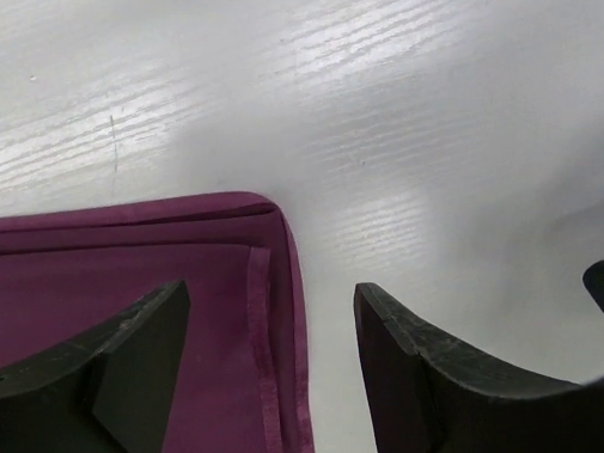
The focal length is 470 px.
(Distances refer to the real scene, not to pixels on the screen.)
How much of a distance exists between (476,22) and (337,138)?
7.6cm

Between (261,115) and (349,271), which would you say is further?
(349,271)

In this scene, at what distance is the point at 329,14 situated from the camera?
0.194 meters

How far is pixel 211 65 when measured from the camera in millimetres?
194

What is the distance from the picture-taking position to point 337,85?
0.202 meters

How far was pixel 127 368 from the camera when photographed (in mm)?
93

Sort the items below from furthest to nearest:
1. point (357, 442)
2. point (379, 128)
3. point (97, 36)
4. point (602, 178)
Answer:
point (357, 442)
point (602, 178)
point (379, 128)
point (97, 36)

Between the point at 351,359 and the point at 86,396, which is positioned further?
the point at 351,359

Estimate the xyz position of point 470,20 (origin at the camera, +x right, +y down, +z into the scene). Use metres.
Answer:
(0.072, -0.087, 0.202)

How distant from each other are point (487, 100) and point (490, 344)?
0.411ft

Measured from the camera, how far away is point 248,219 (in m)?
0.212

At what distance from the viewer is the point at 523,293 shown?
0.793ft

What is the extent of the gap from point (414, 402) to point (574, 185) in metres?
0.193

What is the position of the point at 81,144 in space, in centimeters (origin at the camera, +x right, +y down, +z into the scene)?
(-9.3, -3.5, 19.5)

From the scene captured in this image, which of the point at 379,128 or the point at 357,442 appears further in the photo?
the point at 357,442

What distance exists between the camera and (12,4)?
0.178 m

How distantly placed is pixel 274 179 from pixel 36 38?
4.35 inches

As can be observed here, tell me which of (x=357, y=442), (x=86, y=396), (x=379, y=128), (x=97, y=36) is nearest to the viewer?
(x=86, y=396)

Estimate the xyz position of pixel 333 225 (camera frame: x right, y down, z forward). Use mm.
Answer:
(14, 0, 219)

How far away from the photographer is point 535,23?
20.5cm

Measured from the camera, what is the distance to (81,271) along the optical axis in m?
0.209

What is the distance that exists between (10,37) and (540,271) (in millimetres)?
262

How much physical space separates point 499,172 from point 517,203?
1.9cm
